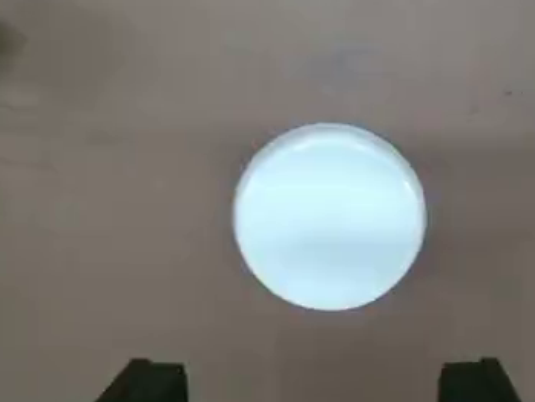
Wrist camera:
The true width of the white plate at (330,217) is 175 millimeters.
The depth of the white plate at (330,217) is 538 millimeters.
